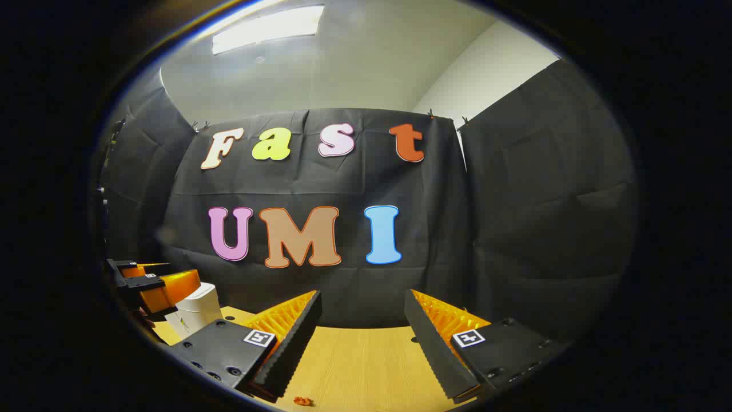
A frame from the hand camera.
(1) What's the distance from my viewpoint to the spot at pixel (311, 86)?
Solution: Roughly 1.466 meters.
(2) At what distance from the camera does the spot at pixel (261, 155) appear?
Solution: Roughly 0.866 meters.
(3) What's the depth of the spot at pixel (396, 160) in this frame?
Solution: Roughly 0.880 meters.
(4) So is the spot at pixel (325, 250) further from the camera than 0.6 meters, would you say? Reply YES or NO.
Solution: YES.
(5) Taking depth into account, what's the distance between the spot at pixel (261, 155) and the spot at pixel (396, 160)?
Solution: Roughly 0.726 meters.
